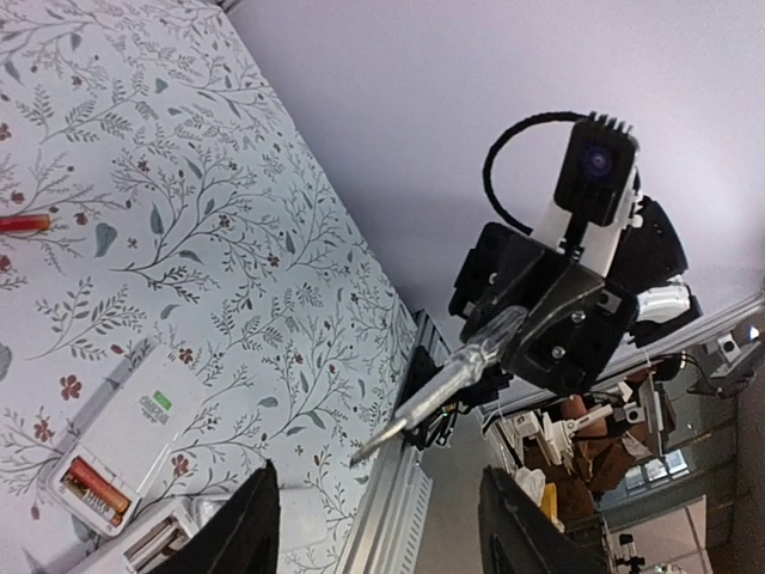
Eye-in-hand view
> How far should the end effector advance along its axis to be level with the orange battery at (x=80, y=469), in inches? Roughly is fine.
It's 2 in.
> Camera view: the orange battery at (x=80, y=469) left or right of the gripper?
The answer is left.
